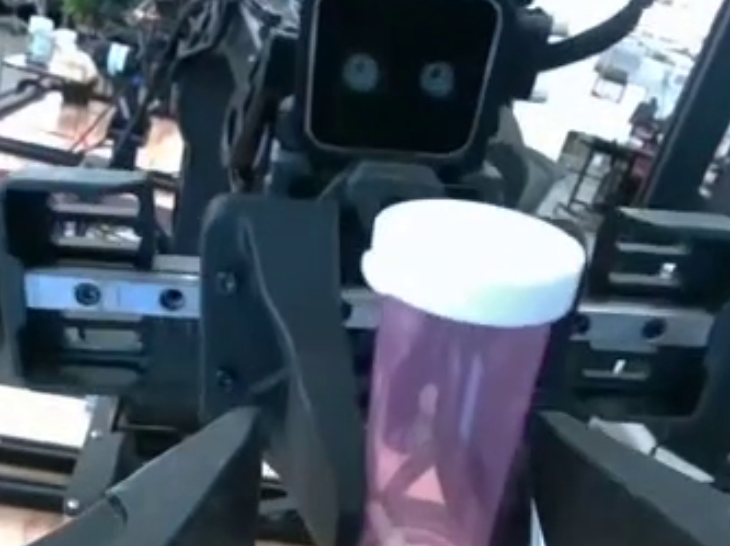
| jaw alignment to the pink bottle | 0.3 in to the right and 1.1 in up. |
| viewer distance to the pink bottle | 4.0 in. |
